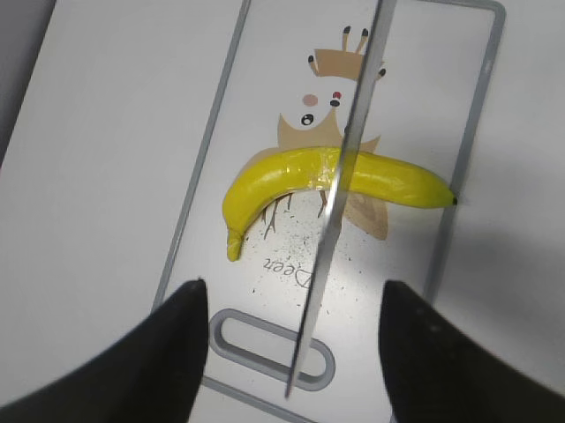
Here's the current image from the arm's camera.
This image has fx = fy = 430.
<question>How far sideways must you move the gripper to be aligned with the plastic banana (millimeters)? Number only. Use signs: + is right.</question>
<answer>+70</answer>
<question>How far does the arm still need to advance before the fingertips are even with the plastic banana (millimeters)? Number only.</question>
<answer>203</answer>
